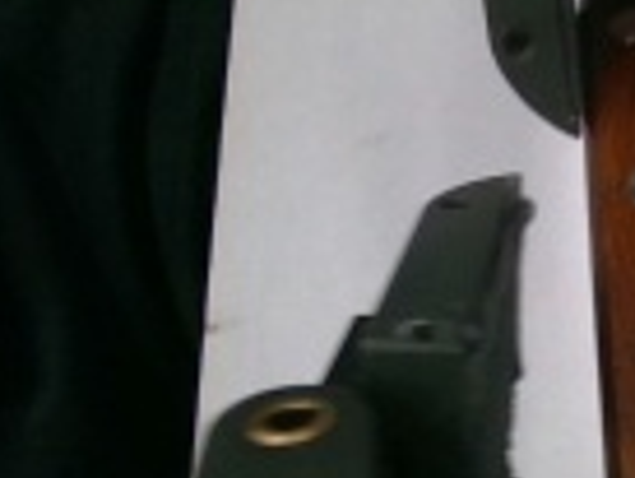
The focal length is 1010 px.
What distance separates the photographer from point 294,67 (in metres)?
0.20

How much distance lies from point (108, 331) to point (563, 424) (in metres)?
0.15

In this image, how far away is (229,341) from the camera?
185 millimetres

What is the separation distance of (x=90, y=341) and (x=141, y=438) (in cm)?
2.8

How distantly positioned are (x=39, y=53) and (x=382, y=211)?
152 mm

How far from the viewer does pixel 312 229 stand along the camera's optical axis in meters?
0.19

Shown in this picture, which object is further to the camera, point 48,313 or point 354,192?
point 48,313

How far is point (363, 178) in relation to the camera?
0.622 ft

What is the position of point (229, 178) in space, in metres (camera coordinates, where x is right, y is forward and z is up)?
(-0.015, 0.198, 0.011)

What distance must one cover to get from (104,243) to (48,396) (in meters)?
0.04

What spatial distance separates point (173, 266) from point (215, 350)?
3.78 inches

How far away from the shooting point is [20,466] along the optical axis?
0.27 metres

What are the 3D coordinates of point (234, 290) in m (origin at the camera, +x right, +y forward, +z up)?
(-0.014, 0.189, -0.009)

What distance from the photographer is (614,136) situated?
96mm

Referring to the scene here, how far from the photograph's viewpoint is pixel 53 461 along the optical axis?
0.878 ft

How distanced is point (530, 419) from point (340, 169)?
0.195 feet

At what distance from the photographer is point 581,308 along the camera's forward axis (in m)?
0.17

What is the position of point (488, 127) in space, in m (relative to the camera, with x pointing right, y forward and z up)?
(0.032, 0.186, 0.021)

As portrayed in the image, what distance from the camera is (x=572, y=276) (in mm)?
169
